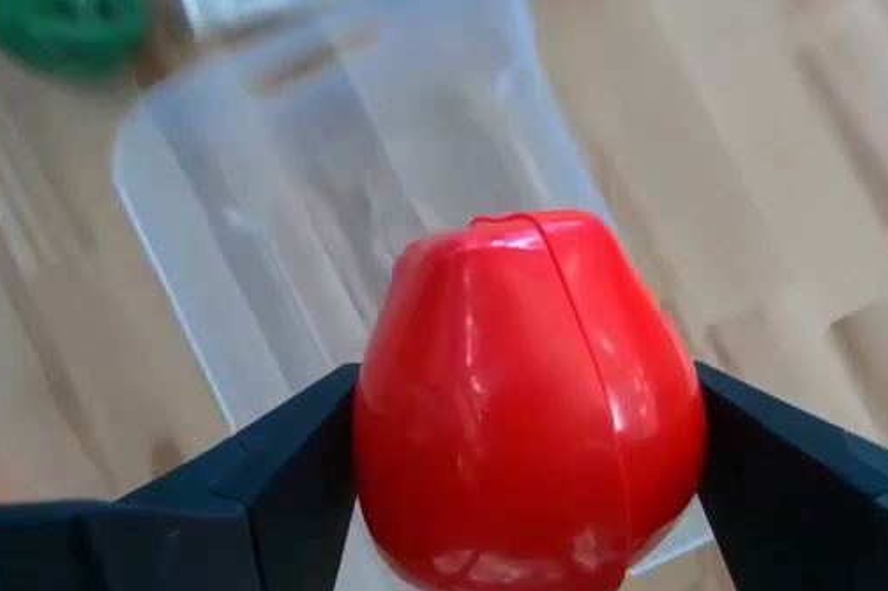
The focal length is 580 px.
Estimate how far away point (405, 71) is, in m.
0.25
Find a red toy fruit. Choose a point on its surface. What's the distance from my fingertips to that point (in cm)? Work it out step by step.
Where the fingertips would meet: pixel (524, 389), depth ≈ 10.9 cm
Red toy fruit: pixel (525, 404), depth ≈ 7.4 cm
Ahead = object depth − fingertip depth = 7.4 − 10.9 = -3.5 cm
Right of the fingertips ≈ -0.3 cm
Down from the fingertips ≈ -0.4 cm
Total distance = √(ahead² + right² + down²) = √((-3.5)² + (-0.3)² + (-0.4)²) = 3.5 cm
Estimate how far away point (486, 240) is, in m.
0.08
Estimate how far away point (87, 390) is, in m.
0.26
